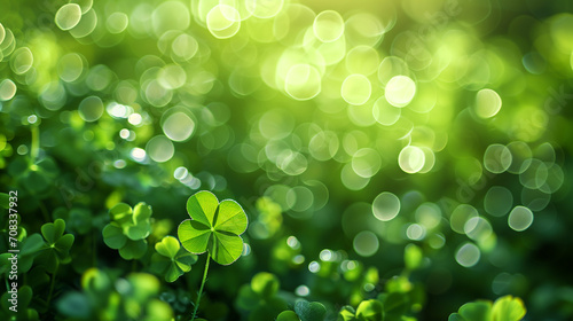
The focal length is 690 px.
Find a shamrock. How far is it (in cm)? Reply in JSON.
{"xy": [213, 227], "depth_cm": 25.1}
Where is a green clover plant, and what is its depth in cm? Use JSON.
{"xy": [128, 229], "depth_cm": 26.4}
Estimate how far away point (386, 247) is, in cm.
38.6
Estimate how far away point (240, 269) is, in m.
0.303
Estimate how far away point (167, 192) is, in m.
0.316
